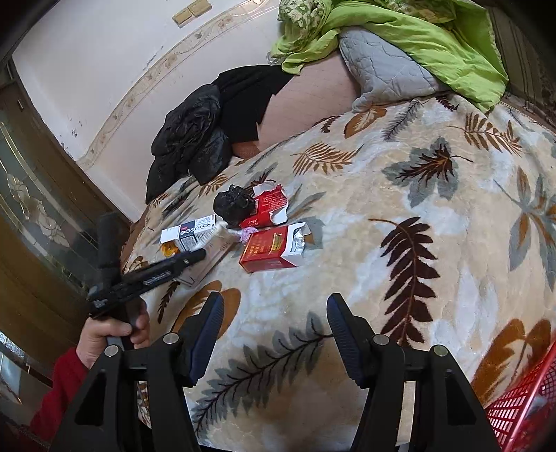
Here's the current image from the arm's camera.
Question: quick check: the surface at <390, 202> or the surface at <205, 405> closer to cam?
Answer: The surface at <205, 405>

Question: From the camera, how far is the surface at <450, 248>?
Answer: About 15.9 centimetres

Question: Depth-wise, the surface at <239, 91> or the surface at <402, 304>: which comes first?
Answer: The surface at <402, 304>

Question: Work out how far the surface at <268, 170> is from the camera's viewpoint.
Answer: About 49.2 centimetres

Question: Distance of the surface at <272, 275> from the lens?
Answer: About 26.2 centimetres

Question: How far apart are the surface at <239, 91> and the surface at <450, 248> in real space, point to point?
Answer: About 74.5 centimetres

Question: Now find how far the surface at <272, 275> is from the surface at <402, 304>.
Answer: About 15.8 centimetres

